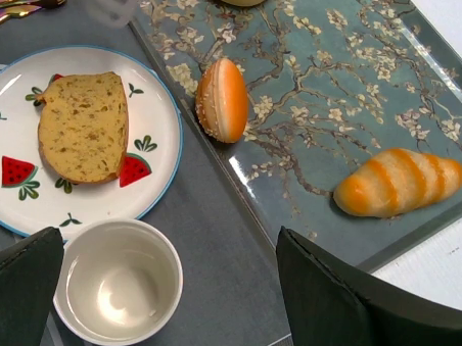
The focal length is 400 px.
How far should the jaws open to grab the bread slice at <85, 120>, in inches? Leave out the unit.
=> 3.2
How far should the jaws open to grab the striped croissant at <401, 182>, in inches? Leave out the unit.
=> 2.4
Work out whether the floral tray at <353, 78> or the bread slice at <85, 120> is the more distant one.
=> floral tray
